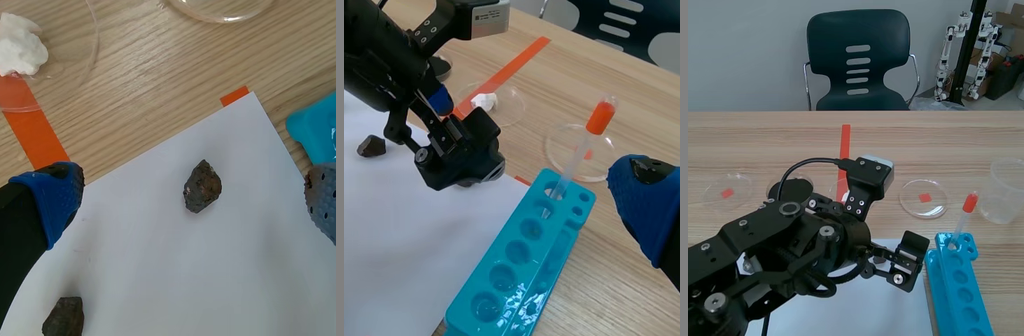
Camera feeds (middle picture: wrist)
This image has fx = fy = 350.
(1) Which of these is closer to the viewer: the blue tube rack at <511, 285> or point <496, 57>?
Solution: The blue tube rack at <511, 285>.
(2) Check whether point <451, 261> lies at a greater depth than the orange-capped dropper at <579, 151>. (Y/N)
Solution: Y.
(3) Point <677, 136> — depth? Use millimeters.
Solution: Roughly 493 mm.
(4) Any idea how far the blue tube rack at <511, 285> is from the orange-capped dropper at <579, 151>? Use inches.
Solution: approx 4 in
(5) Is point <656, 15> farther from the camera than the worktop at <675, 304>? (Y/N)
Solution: Y.
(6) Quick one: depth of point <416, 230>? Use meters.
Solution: Roughly 0.32 m.
